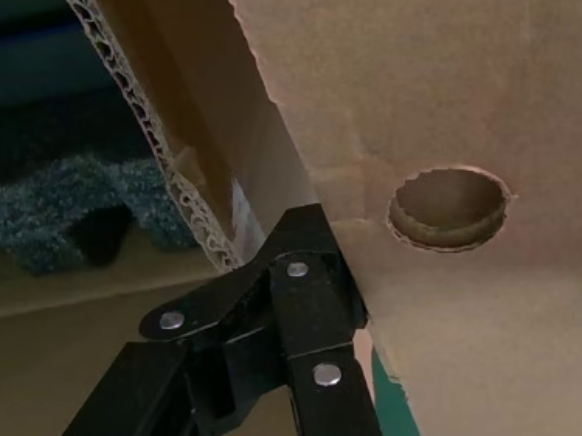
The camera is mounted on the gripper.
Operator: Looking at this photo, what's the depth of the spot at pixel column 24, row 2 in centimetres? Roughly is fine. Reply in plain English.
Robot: Maybe 41 cm.
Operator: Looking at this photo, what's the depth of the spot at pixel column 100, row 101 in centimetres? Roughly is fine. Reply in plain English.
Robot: Maybe 41 cm.
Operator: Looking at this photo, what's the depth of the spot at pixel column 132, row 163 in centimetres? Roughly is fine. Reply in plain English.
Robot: Maybe 36 cm.
